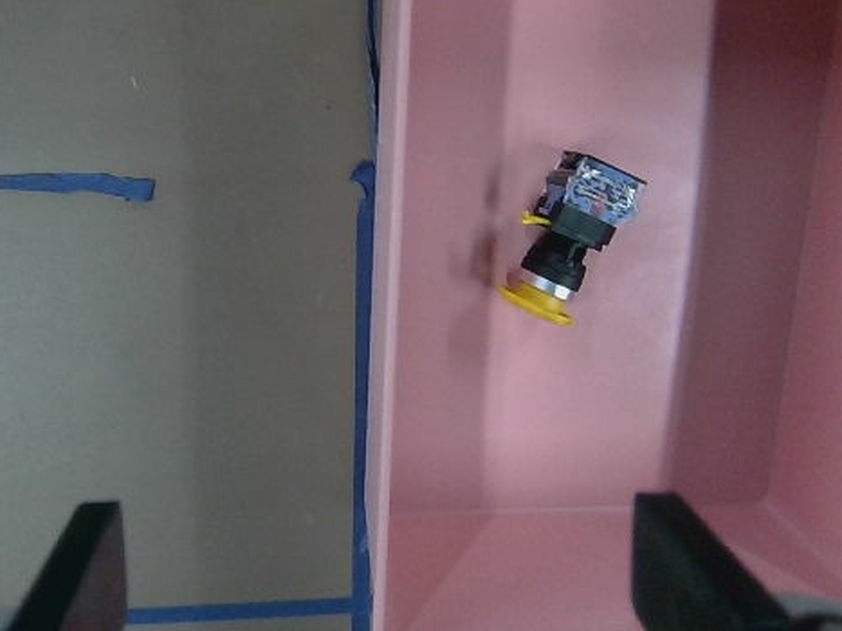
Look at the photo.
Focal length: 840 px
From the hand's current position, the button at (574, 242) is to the right.
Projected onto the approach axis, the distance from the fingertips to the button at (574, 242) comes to 228 mm.
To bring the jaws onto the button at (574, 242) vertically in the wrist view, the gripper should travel 22 mm up.
